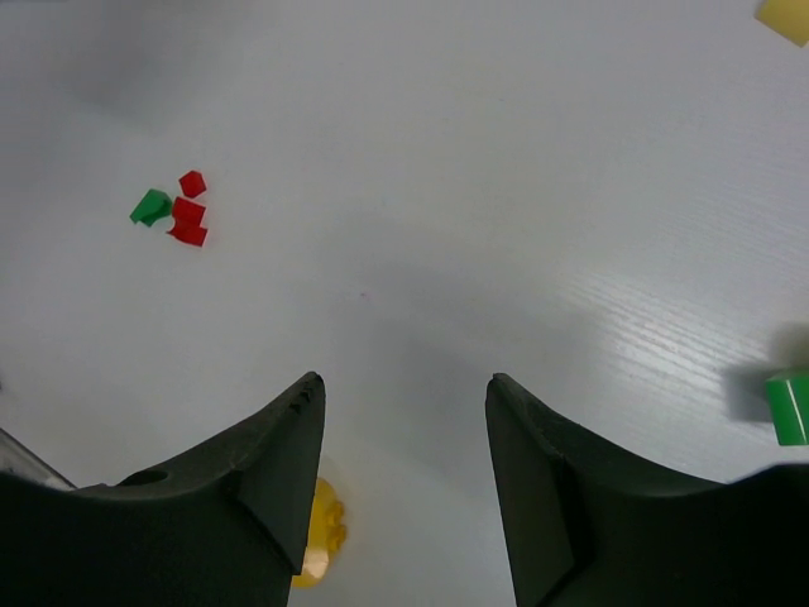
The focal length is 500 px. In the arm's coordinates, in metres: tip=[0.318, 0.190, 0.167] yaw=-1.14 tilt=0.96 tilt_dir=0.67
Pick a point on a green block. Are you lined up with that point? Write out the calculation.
Green block: pixel (156, 205)
Going straight down, the gripper lands at: (499, 364)
Offset right in the picture ≈ -0.265 m
Offset up in the picture ≈ 0.126 m
Picture right, in the arm's axes = (cos(yaw), sin(yaw)) = (cos(-1.14), sin(-1.14)) = (0.418, -0.909)
Picture up, in the arm's axes = (-sin(yaw), cos(yaw)) = (0.909, 0.418)
Move = offset right · picture right + offset up · picture up = -0.265 · (0.418, -0.909) + 0.126 · (0.909, 0.418) = (0.004, 0.294) m
Target = tip + move = (0.318, 0.190) + (0.004, 0.294) = (0.322, 0.484) m
Distance to move = √(0.004² + 0.294²) = 0.294 m
Lined up (within 0.02 m)? 0.294 ≥ 0.02, so no
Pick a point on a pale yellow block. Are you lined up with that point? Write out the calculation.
Pale yellow block: pixel (788, 25)
Going straight down, the gripper lands at: (499, 364)
Offset right in the picture ≈ 0.167 m
Offset up in the picture ≈ 0.185 m
Picture right, in the arm's axes = (cos(yaw), sin(yaw)) = (cos(-1.14), sin(-1.14)) = (0.418, -0.909)
Picture up, in the arm's axes = (-sin(yaw), cos(yaw)) = (0.909, 0.418)
Move = offset right · picture right + offset up · picture up = 0.167 · (0.418, -0.909) + 0.185 · (0.909, 0.418) = (0.238, -0.074) m
Target = tip + move = (0.318, 0.190) + (0.238, -0.074) = (0.556, 0.116) m
Distance to move = √(0.238² + (-0.074)²) = 0.249 m
Lined up (within 0.02 m)? 0.249 ≥ 0.02, so no
